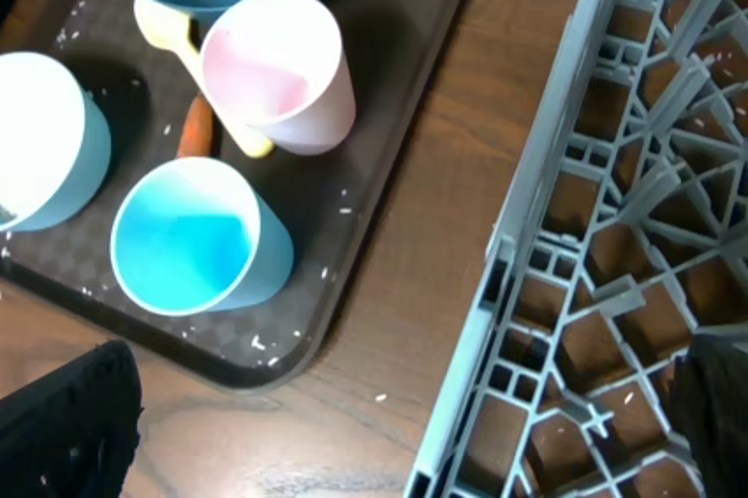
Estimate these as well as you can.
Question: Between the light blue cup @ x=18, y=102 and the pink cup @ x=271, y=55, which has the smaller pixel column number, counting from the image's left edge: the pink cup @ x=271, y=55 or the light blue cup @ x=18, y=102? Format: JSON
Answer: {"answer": "the light blue cup"}

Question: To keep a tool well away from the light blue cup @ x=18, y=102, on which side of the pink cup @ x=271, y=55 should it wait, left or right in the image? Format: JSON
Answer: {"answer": "right"}

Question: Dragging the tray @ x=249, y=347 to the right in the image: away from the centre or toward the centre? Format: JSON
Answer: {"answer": "toward the centre"}

